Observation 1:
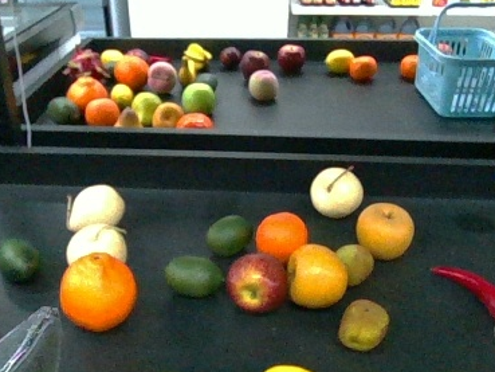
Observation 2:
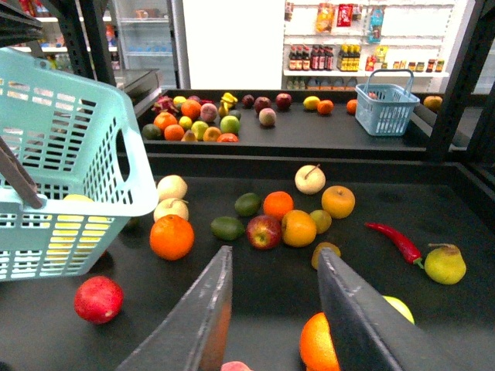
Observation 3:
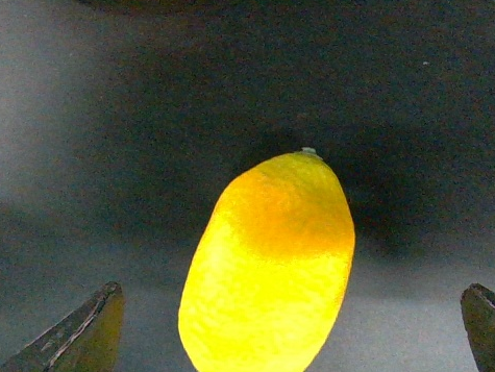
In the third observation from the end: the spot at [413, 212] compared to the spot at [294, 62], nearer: the spot at [413, 212]
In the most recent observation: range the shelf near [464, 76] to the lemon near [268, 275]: 117 mm
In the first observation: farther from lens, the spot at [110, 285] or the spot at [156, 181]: the spot at [156, 181]
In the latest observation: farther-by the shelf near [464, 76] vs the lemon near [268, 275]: 50 mm
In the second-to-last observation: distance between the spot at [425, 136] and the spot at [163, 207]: 1019 mm
